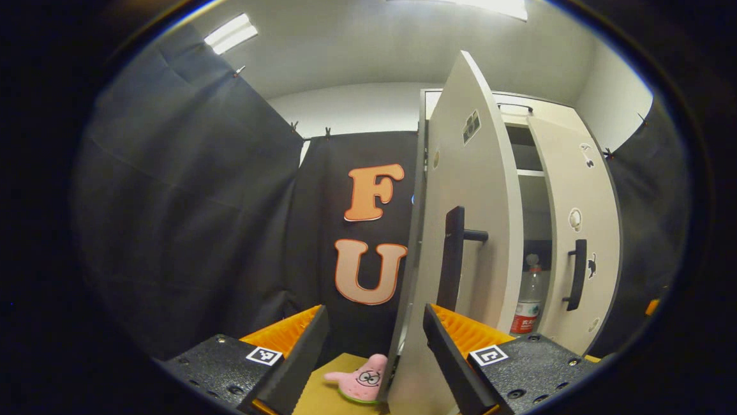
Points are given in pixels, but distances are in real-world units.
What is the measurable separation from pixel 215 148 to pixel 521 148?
991 mm

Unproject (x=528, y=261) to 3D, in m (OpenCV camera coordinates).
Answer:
(0.520, 0.201, 0.493)

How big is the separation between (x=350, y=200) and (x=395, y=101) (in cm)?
128.6

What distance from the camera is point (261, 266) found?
71.8 cm

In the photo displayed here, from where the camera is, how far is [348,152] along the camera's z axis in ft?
3.467

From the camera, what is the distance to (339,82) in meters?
1.845

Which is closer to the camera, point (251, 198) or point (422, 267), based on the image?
point (422, 267)

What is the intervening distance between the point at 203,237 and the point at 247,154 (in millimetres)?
405

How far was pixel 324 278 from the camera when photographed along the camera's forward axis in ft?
2.831

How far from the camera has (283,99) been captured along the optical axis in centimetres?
209.9

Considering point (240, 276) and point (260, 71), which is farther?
point (260, 71)

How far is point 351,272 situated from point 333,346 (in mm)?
488

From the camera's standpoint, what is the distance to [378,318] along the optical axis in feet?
2.478

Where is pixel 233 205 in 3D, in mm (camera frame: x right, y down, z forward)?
(-486, -6, 622)

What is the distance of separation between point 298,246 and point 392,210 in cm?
46.6

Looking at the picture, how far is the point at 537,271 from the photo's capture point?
32.7cm

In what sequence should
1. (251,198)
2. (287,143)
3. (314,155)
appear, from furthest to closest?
(314,155) → (287,143) → (251,198)

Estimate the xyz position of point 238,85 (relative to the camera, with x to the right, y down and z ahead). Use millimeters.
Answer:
(-538, -561, 562)

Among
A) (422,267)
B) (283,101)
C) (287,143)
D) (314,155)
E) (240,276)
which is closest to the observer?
(422,267)

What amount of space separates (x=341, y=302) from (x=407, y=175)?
72.1cm

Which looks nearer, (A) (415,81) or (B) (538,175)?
(B) (538,175)

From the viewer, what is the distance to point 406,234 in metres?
0.827

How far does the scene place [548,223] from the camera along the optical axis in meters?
0.501
